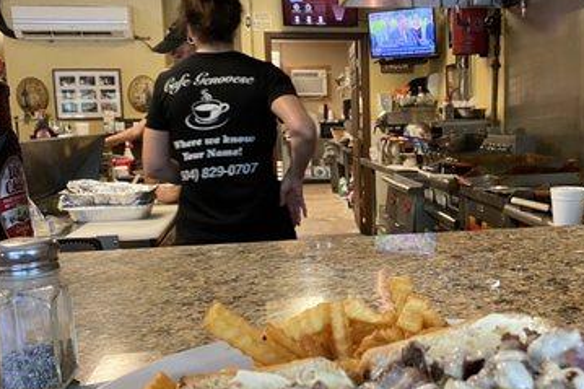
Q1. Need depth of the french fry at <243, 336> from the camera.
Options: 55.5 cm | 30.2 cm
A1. 55.5 cm

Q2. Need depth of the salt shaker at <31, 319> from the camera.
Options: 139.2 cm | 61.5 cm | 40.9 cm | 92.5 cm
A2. 61.5 cm

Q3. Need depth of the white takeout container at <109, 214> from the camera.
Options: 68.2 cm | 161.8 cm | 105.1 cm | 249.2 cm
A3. 161.8 cm

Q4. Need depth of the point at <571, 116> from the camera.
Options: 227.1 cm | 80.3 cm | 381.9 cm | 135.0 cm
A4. 227.1 cm

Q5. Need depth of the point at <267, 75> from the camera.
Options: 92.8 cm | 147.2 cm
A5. 147.2 cm

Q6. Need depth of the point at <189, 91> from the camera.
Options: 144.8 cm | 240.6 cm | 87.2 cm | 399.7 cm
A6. 144.8 cm

